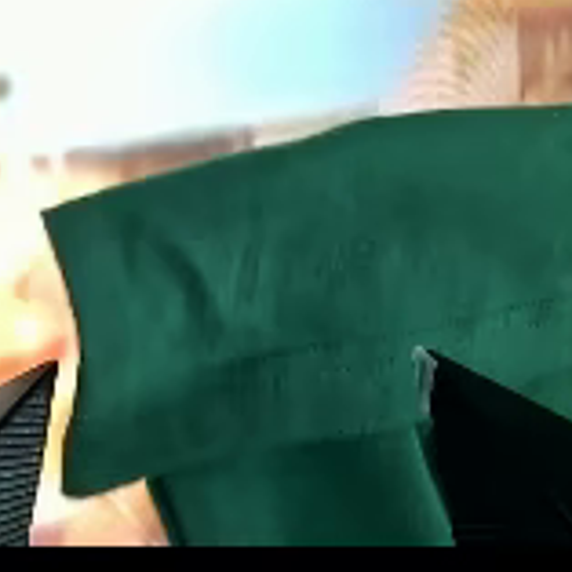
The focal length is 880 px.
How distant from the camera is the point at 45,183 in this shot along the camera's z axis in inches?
7.62

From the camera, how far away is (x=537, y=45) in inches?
9.97

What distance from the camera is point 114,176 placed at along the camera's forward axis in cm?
20.1

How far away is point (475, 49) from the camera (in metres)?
0.243

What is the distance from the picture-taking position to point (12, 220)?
19.2cm

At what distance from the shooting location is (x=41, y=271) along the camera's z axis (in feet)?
0.644

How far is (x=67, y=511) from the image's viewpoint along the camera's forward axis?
0.204 meters

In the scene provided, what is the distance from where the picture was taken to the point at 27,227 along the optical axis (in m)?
0.193
